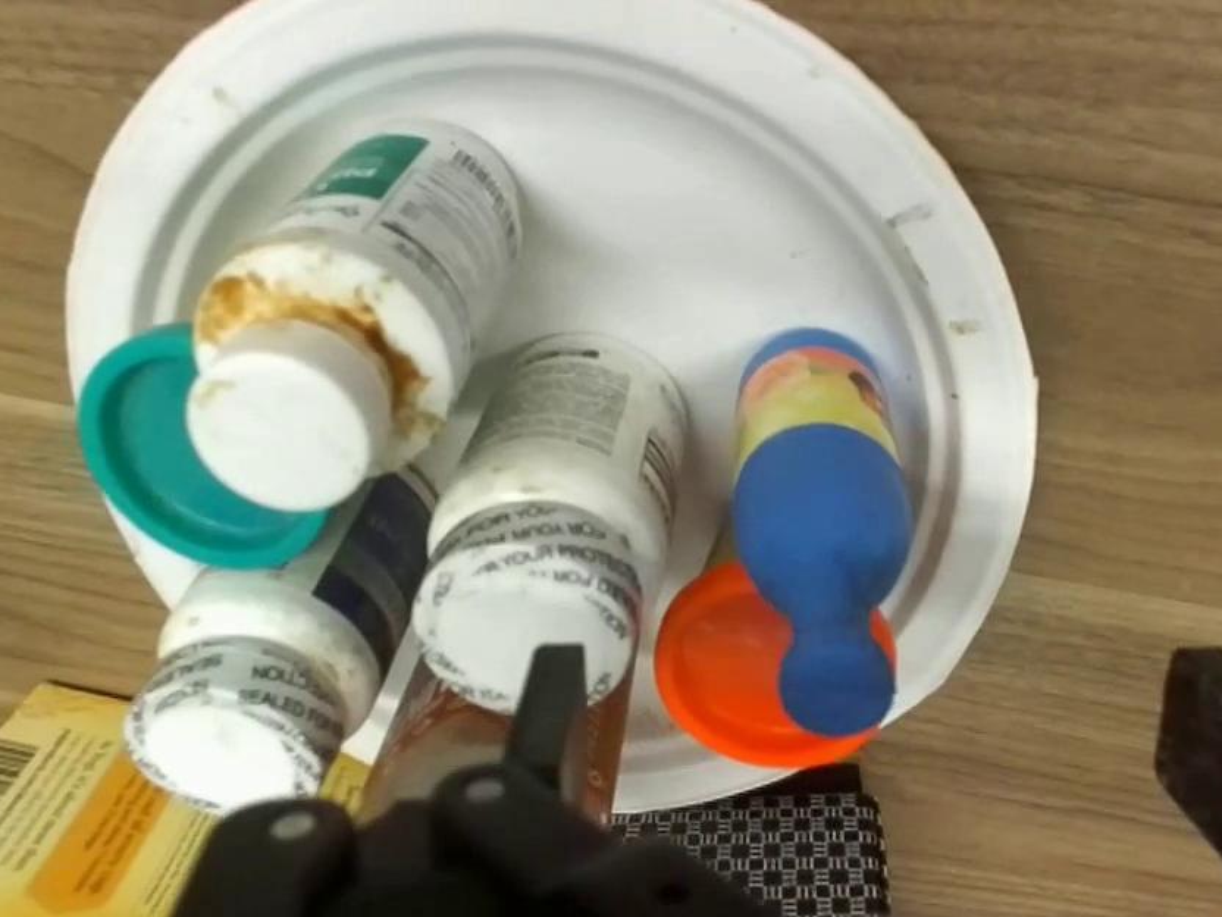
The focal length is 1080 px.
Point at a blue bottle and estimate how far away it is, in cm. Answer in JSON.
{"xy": [823, 501], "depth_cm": 18.9}
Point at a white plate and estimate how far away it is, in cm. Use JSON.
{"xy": [751, 210], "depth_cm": 22.7}
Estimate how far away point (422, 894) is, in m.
0.111
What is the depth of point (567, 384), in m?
0.224
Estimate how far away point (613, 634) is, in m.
0.191
